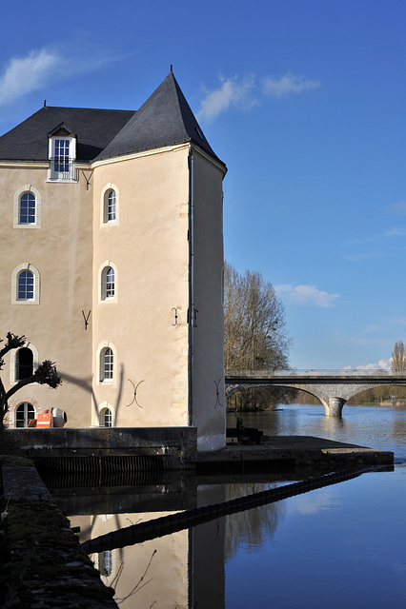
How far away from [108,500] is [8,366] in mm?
10285

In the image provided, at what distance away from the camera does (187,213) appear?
21578mm

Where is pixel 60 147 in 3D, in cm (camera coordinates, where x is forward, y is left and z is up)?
(2475, 511, 566)

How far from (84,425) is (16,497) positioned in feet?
51.2

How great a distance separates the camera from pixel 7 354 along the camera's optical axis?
77.6ft

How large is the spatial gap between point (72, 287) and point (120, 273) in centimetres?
229

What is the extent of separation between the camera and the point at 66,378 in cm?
2348

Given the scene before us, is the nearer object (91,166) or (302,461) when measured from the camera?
(302,461)

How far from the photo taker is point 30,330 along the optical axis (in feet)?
77.9

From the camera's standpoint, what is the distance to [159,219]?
22062mm

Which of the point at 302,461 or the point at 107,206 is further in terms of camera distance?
the point at 107,206

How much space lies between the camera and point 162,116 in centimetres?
2352

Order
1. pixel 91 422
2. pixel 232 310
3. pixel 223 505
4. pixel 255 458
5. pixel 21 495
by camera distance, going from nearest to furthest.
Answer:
pixel 21 495, pixel 223 505, pixel 255 458, pixel 91 422, pixel 232 310

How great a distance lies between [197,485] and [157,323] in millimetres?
6282

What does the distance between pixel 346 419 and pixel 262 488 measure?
1767 inches

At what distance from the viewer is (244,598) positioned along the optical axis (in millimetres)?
7855

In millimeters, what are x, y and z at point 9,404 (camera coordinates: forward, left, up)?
(23234, 6531, -3386)

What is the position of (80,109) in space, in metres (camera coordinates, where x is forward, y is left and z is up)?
(27.58, 4.90, 7.79)

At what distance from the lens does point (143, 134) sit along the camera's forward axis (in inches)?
915

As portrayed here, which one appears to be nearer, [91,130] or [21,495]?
[21,495]

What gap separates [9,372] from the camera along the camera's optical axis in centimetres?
2353

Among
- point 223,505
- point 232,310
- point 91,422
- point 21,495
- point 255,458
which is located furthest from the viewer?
point 232,310

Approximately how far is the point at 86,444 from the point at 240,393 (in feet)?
171
